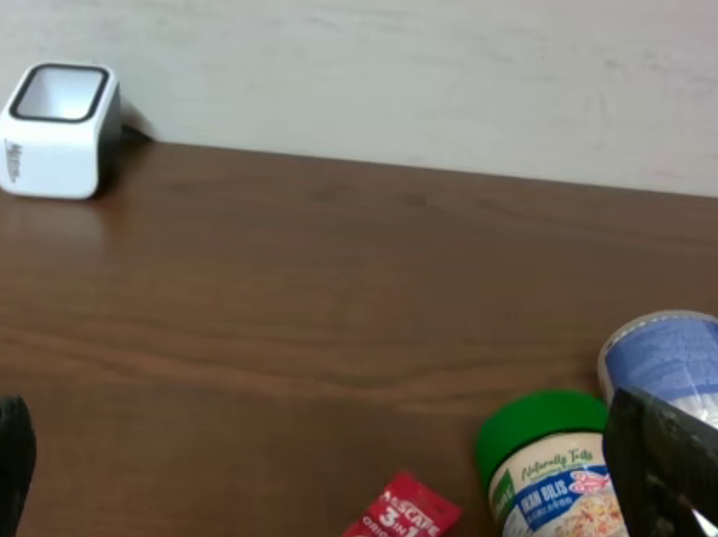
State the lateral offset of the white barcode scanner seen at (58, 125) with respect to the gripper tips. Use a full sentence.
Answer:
The off-center distance of the white barcode scanner seen at (58, 125) from the gripper centerline is 209mm left.
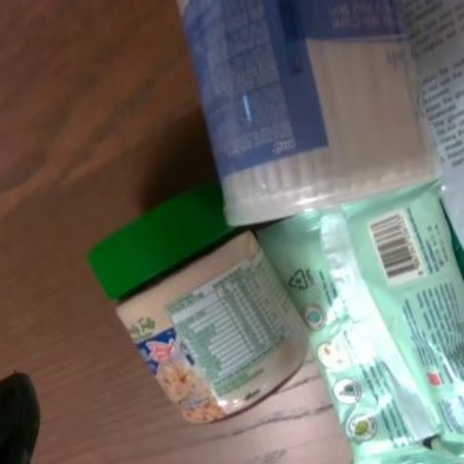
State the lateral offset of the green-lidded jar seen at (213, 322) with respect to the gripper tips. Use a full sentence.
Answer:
The off-center distance of the green-lidded jar seen at (213, 322) from the gripper centerline is 16mm left.
